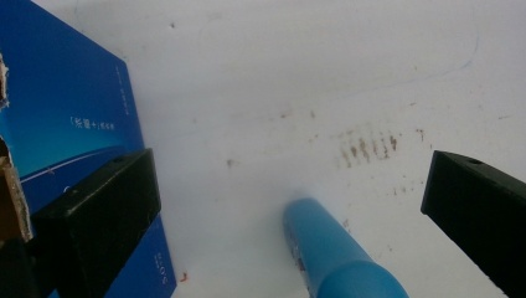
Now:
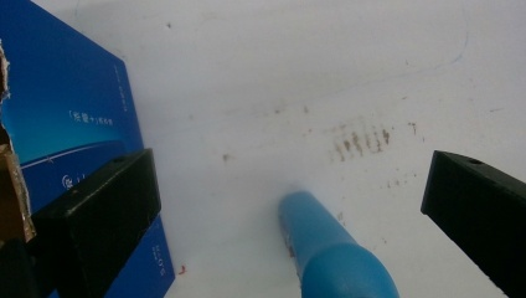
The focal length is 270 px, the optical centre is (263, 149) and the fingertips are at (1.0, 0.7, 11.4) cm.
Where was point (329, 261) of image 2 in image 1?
[345, 281]
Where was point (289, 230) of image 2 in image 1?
[298, 241]
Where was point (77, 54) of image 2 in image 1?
[78, 55]
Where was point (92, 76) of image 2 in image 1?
[93, 79]
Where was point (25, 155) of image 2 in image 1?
[25, 168]
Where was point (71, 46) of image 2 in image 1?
[72, 48]
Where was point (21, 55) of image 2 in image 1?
[20, 58]
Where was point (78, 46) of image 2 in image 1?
[79, 47]
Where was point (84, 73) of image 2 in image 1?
[86, 76]
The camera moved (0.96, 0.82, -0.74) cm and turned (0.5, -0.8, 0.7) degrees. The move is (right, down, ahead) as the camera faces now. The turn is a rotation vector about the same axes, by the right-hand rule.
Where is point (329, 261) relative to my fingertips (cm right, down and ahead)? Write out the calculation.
In image 1: (345, 281)
Lens distortion: small
Without the rotation = (345, 281) rotated by (-0.5, 0.8, -0.7) degrees = (351, 283)
Disparity in x = 351 - 329 = 22 px
Pixels from centre = 351 - 263 = 88 px
Depth = (focal length × move right - pixels from centre × move ahead) / disparity = (270 × 0.96 - 88 × (-0.74)) / 22 = (259.2 - (-65.12)) / 22 = 324.32 / 22 = 14.7 cm
Right of the camera = (x - centre x) × depth / focal length = (329 - 263) × 14.7 / 270 = 3.6 cm
Down from the camera = (y - centre y) × depth / focal length = (261 - 149) × 14.7 / 270 = 6.1 cm
Offset = (right, down, depth) - fingertips = (3.6, 6.1, 14.7) - (1.0, 0.7, 11.4) = (2.6, 5.4, 3.3) cm
If I closed now, would that point be between the fingertips? no
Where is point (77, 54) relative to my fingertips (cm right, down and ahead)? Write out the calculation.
In image 1: (78, 55)
Lens distortion: small
Without the rotation = (78, 55) rotated by (-0.5, 0.8, -0.7) degrees = (83, 61)
Disparity in y = 61 - 54 = 7 px, too small to triangulate
Estimated depth ≈ 20.2 cm
Right of the camera = (x - centre x) × depth / focal length = (77 - 263) × 20.2 / 270 = -13.9 cm
Down from the camera = (y - centre y) × depth / focal length = (54 - 149) × 20.2 / 270 = -7.1 cm
Offset = (right, down, depth) - fingertips = (-13.9, -7.1, 20.2) - (1.0, 0.7, 11.4) = (-14.9, -7.8, 8.8) cm
If I closed now, would that point be between the fingertips? no
